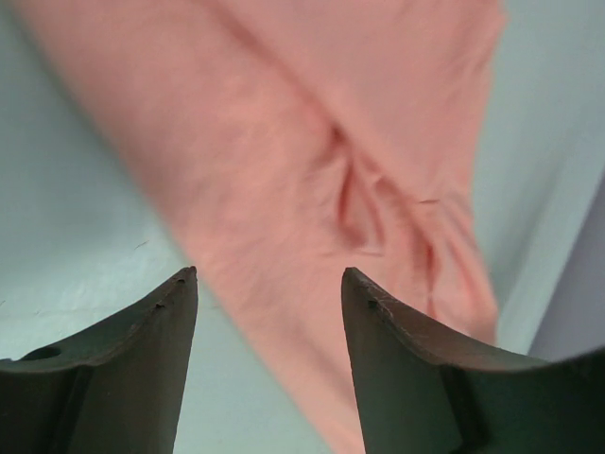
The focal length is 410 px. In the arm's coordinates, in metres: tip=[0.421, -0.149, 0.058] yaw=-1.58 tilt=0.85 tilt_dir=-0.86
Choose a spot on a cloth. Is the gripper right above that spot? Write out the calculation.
Cloth: pixel (285, 111)
Going straight down, the gripper lands at: (203, 244)
Gap right in the picture ≈ 0.046 m
Gap up in the picture ≈ 0.055 m
Picture right, in the arm's axes = (cos(yaw), sin(yaw)) = (cos(-1.58), sin(-1.58)) = (-0.009, -1.000)
Picture up, in the arm's axes = (-sin(yaw), cos(yaw)) = (1.000, -0.009)
Move = gap right × picture right + gap up × picture up = 0.046 × (-0.009, -1.000) + 0.055 × (1.000, -0.009) = (0.055, -0.046) m
Target = tip + move = (0.421, -0.149) + (0.055, -0.046) = (0.476, -0.195) m
Distance to move = √(0.055² + (-0.046)²) = 0.072 m
Lined up (within 0.02 m)? 0.072 ≥ 0.02, so no
